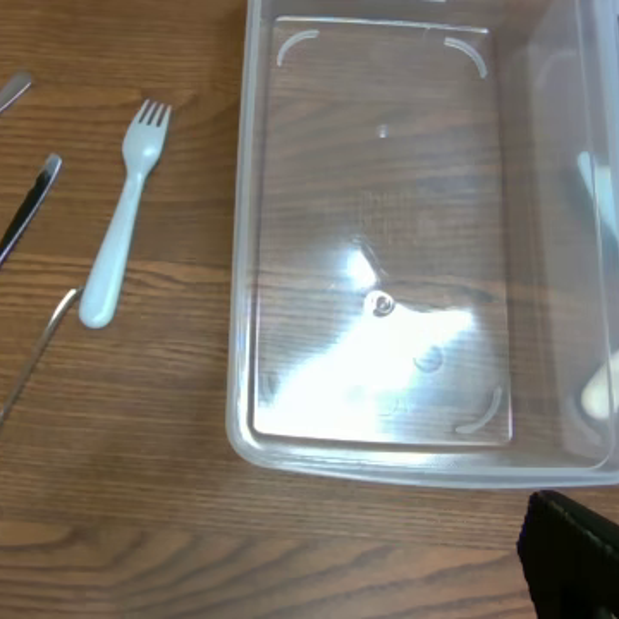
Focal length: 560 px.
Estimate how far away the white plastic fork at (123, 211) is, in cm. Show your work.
Physical size ≈ 15.9 cm
Edges: (90, 327), (155, 102)
Size in pixels = √((155 − 90)² + (327 − 102)²) = 234 px
Distance from the camera = focal length × physical size ÷ size in pixels = 560 × 15.9 ÷ 234 = 38.1 cm
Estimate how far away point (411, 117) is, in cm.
38.3
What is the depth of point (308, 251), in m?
0.360
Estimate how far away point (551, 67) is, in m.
0.355
